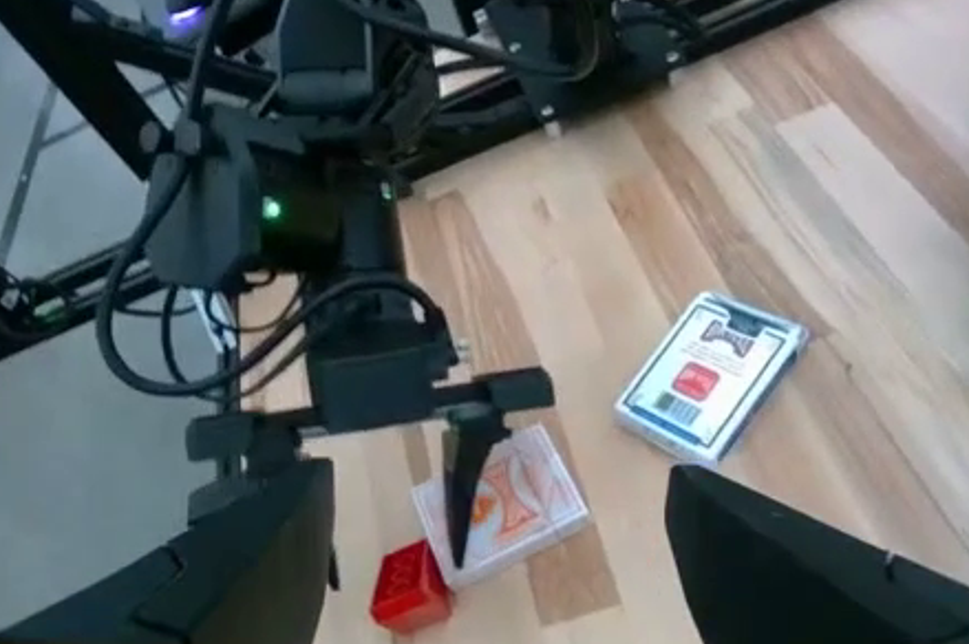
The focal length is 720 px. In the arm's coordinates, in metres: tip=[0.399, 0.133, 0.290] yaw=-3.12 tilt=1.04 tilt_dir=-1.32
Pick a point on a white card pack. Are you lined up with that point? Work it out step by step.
White card pack: at (499, 503)
Going straight down, the gripper lands: below the image
Error right in the image ~ -0.078 m
Error up in the image ~ 0.138 m
Image right, in the arm's axes = (cos(yaw), sin(yaw)) = (cos(-3.12), sin(-3.12)) = (-1.000, -0.022)
Image up, in the arm's axes = (-sin(yaw), cos(yaw)) = (0.022, -1.000)
Move = error right * image right + error up * image up = -0.078 * (-1.000, -0.022) + 0.138 * (0.022, -1.000) = (0.081, -0.136) m
Target = tip + move = (0.399, 0.133) + (0.081, -0.136) = (0.480, -0.003) m
Length of the move = sqrt(0.081**2 + (-0.136)**2) = 0.158 m
Lined up (within 0.02 m)? 0.158 >= 0.02, so no
